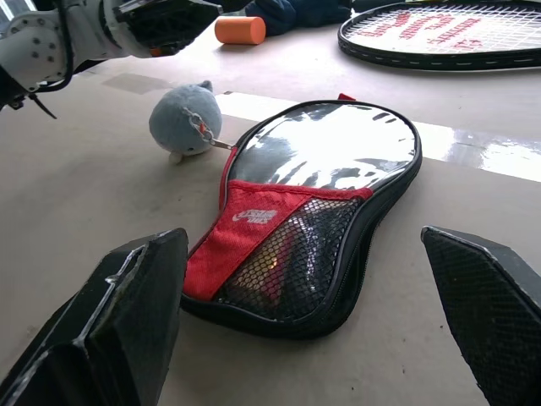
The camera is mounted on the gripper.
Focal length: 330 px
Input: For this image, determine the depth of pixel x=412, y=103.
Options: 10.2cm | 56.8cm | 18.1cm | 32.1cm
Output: 32.1cm
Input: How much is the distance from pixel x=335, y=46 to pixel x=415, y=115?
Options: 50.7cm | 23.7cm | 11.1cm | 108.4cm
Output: 23.7cm
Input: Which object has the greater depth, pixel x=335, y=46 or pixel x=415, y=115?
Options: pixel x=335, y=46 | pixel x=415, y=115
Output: pixel x=335, y=46
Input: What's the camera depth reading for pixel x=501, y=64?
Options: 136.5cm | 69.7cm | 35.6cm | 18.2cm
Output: 35.6cm
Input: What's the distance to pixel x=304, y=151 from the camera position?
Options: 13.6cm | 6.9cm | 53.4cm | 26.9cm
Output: 26.9cm
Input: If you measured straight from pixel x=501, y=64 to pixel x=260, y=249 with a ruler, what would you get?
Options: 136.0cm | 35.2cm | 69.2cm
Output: 35.2cm
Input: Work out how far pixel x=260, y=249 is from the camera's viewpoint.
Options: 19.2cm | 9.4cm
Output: 19.2cm
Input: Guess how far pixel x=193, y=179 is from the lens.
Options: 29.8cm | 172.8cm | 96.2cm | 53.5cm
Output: 29.8cm
